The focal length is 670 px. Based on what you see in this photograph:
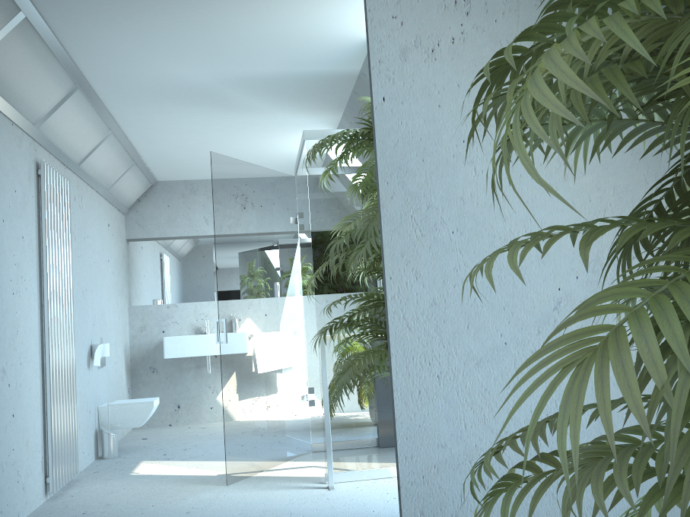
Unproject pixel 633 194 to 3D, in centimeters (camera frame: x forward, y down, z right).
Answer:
(192, -18, 82)

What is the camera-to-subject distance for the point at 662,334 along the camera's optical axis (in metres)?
0.57

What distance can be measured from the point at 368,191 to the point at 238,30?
0.56 m

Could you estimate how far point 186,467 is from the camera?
67.1 inches

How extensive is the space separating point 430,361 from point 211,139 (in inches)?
32.6

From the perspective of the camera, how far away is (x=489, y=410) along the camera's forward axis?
5.91 feet

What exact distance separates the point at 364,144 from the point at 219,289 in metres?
0.55

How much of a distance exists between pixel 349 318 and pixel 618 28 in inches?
49.1

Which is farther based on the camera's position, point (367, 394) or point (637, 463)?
point (367, 394)

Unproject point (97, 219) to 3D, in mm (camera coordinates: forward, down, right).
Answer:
(1737, -101, -637)

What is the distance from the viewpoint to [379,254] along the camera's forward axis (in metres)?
1.82

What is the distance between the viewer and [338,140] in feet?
6.03

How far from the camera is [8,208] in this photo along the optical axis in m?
1.71

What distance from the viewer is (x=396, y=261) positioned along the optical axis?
1.81m

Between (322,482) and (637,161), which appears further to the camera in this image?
(637,161)

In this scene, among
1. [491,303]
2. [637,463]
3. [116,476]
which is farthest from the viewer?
[491,303]

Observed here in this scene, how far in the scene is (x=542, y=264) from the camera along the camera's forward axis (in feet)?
6.10

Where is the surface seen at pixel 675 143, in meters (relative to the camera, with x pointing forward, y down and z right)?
(1.02, -0.17, 0.50)

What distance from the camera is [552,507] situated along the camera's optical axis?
1.80 m

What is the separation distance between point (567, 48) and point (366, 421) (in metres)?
1.33

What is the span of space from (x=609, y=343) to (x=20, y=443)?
1.54 meters

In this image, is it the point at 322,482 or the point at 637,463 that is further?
the point at 322,482

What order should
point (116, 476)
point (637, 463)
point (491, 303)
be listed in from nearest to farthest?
point (637, 463)
point (116, 476)
point (491, 303)
